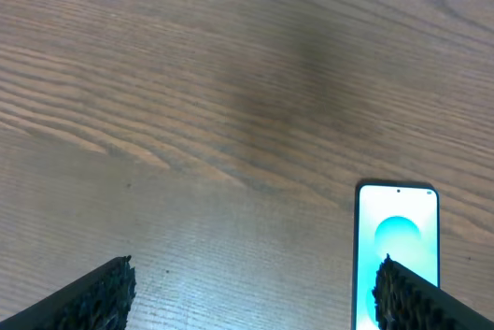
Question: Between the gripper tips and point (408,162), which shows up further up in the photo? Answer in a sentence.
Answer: In the photo, point (408,162) appears further up.

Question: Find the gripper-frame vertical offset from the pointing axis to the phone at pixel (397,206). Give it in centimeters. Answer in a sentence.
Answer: Move the gripper 8.1 cm down.

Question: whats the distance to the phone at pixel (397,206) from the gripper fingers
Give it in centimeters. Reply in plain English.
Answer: Distance from the fingertips to the phone at pixel (397,206): 22.5 cm.

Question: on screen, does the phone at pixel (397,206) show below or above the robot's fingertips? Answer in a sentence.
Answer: In the photo, the phone at pixel (397,206) is above the robot's fingertips.

